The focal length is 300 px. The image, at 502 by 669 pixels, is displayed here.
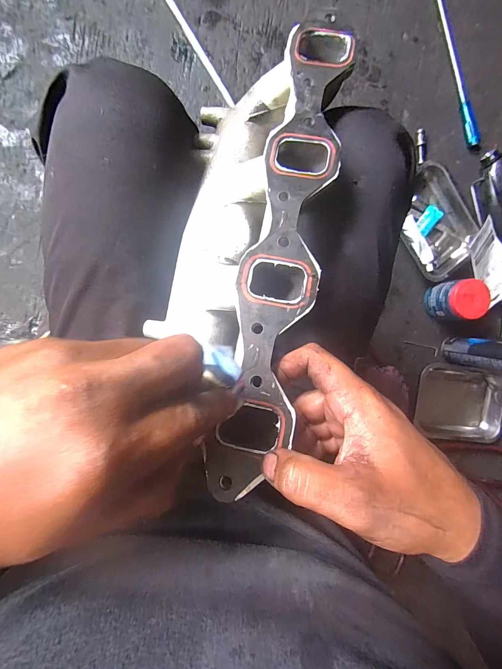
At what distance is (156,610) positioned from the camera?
0.529 feet

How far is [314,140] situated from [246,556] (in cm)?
30.8

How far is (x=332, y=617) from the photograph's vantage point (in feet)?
0.558

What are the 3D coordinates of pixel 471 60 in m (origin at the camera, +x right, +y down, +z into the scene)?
(0.547, -0.681, 0.741)

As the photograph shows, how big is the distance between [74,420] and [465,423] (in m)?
0.991

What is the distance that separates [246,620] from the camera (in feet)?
0.521

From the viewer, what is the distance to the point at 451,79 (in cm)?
72.6

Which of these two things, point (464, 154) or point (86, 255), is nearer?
point (86, 255)

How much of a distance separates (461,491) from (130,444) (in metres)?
0.188

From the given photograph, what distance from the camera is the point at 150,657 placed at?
0.456 feet

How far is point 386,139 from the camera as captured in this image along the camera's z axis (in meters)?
0.268

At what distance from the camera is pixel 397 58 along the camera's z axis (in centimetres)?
73.5

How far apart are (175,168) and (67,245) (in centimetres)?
12.0

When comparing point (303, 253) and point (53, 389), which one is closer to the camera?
point (53, 389)

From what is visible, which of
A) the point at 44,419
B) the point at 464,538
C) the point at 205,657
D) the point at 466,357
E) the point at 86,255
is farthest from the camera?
the point at 466,357

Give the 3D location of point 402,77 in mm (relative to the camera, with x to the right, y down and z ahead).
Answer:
(375, -637, 741)

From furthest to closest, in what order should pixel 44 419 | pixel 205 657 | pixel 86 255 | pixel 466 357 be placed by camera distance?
1. pixel 466 357
2. pixel 86 255
3. pixel 205 657
4. pixel 44 419

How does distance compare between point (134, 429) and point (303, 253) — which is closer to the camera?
point (134, 429)

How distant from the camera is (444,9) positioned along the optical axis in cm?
71.4

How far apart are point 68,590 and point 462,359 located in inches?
32.66

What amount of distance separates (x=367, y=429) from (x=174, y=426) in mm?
118

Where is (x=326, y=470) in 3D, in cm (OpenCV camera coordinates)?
(4.2, 7.6, 16.8)

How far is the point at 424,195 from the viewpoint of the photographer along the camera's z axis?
2.475ft
